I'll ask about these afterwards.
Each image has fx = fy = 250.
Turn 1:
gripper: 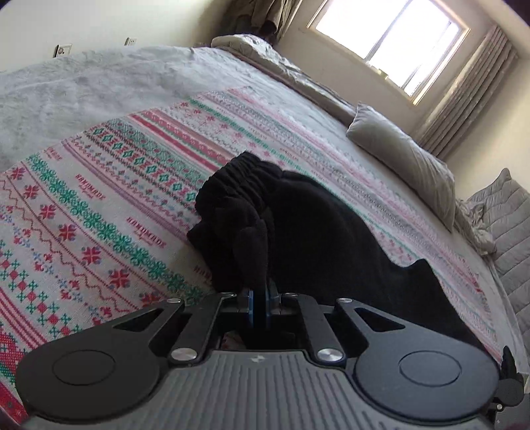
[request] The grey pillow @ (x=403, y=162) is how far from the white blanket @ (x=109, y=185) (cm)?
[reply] 96.1
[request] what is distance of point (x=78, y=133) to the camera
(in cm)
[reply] 21.8
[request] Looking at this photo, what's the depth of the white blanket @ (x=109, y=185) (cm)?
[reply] 20.0
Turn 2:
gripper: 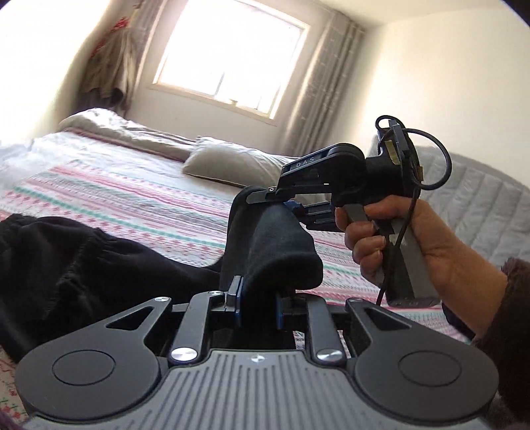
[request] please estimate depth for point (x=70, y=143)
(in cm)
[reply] 74.8
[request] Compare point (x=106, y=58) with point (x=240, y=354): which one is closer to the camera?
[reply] point (x=240, y=354)
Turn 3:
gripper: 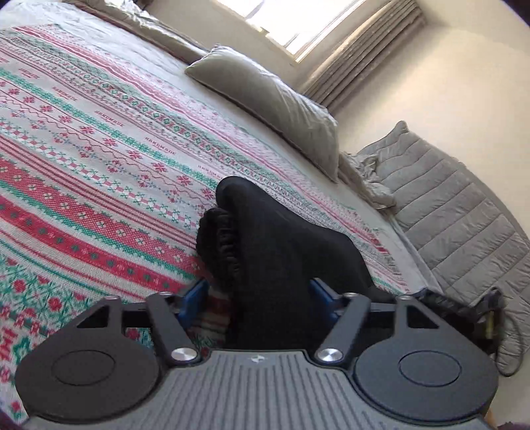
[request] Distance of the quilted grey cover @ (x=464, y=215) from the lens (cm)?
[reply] 91.3
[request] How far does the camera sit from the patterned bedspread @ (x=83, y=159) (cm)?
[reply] 14.8
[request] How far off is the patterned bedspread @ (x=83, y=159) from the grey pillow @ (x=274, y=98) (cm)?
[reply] 68.7
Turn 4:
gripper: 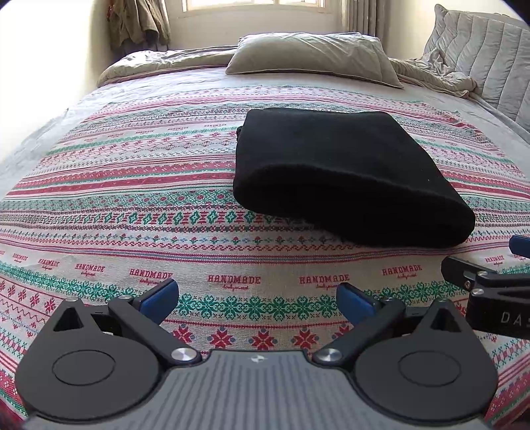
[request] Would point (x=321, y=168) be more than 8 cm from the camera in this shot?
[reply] Yes
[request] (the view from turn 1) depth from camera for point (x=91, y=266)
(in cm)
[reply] 14.6
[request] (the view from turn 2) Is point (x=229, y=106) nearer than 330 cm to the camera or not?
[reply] Yes
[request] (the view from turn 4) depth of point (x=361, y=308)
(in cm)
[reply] 10.3
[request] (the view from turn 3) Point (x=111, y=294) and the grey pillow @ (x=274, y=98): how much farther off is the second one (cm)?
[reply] 59.9
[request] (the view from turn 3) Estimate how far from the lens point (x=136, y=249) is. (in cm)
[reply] 13.5
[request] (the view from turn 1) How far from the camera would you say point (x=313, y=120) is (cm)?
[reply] 74.6
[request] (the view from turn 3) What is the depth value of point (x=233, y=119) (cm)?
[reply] 51.7
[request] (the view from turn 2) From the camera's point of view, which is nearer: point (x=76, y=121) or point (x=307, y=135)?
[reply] point (x=76, y=121)
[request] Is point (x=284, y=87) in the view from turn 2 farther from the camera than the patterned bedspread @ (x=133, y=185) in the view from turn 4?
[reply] Yes
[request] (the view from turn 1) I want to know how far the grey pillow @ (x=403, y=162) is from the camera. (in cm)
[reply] 81.5
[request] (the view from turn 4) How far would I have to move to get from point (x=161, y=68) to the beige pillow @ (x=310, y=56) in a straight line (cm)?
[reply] 69.0
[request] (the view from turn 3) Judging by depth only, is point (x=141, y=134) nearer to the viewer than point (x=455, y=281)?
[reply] Yes
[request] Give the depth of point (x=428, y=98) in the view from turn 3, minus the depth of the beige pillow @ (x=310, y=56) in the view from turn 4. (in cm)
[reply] 74.7
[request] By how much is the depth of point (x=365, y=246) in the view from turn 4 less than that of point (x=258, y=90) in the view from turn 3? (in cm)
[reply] 48.9
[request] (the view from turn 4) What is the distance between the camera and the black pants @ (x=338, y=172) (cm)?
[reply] 16.2
